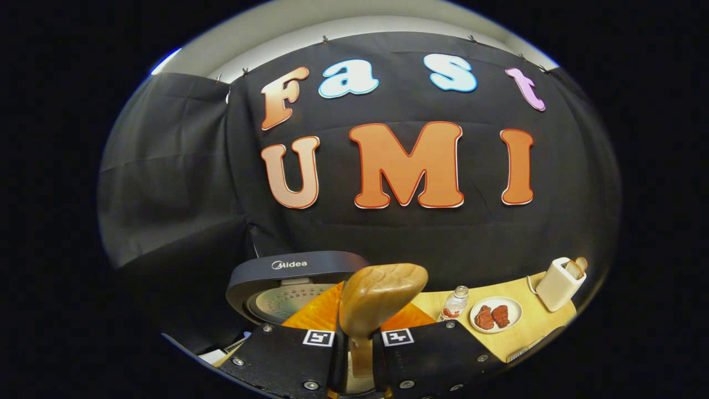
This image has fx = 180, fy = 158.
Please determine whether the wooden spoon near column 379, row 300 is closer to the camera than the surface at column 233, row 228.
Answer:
Yes
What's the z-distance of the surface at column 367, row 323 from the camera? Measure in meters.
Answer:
Close to 0.069 m.
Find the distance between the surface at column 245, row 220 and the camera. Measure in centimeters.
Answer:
About 79.7 cm from the camera.
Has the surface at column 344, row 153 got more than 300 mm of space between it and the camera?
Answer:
Yes
